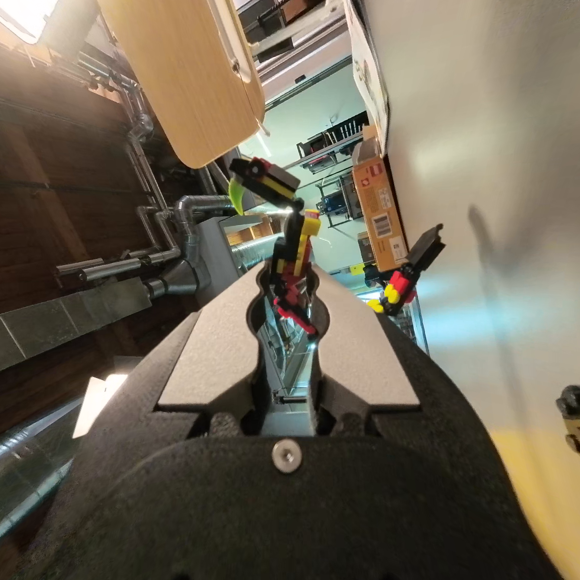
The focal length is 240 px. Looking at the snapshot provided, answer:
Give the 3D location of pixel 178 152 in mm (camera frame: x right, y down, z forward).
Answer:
(-226, -280, 495)

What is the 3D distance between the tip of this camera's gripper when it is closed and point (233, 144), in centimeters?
38.3

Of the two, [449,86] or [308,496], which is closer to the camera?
[308,496]

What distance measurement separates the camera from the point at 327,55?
3.298 meters

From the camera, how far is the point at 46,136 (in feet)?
7.170

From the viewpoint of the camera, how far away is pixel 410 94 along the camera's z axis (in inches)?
6.56

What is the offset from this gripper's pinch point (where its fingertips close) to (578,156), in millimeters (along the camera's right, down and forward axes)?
(65, -15, -97)

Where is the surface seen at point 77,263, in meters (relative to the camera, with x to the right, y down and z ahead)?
(-1.783, -0.225, 2.045)

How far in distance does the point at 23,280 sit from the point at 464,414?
2971mm

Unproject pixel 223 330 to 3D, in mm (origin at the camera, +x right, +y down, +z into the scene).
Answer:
(-24, 14, 86)

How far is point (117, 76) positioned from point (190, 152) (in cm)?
302.0

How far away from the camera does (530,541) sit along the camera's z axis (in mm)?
43

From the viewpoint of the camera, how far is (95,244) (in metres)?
2.402

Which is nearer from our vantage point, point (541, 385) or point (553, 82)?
point (553, 82)

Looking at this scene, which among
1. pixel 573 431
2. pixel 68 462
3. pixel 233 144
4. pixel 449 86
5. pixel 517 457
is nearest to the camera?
pixel 573 431

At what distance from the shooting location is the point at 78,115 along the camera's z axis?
2419 mm

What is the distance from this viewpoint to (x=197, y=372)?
0.071m

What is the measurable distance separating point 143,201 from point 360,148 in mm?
3336

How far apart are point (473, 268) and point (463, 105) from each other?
0.076 m

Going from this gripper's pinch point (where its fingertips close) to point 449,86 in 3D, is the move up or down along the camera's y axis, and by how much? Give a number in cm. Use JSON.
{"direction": "up", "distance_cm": 7.5}

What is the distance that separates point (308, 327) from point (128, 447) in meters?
0.099

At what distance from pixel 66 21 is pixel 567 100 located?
3.421ft

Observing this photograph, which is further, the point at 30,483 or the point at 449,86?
the point at 30,483

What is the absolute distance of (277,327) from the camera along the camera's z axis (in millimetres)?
4347

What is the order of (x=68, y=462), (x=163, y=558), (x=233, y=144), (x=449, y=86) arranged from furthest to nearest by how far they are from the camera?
(x=68, y=462) → (x=233, y=144) → (x=449, y=86) → (x=163, y=558)

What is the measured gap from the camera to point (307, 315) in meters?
0.143

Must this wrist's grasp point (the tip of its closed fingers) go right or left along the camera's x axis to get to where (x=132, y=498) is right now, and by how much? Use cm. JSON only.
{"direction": "left", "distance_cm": 2.9}
